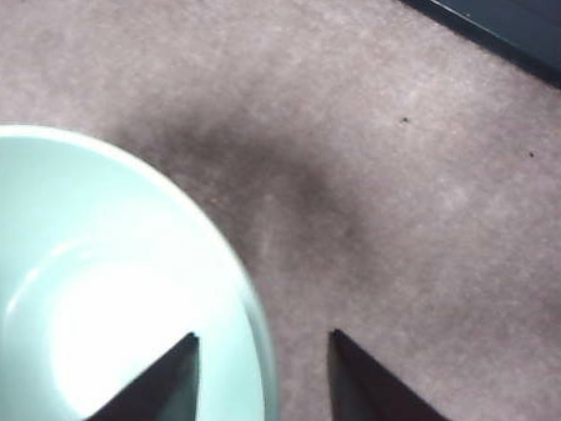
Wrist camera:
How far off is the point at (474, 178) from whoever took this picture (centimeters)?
15.6 centimeters
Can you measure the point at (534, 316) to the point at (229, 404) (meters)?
0.083 meters
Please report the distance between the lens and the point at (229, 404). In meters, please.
0.141 meters
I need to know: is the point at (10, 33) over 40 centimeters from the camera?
No
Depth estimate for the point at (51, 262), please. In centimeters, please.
16.6 centimeters
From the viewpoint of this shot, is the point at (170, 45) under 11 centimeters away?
No
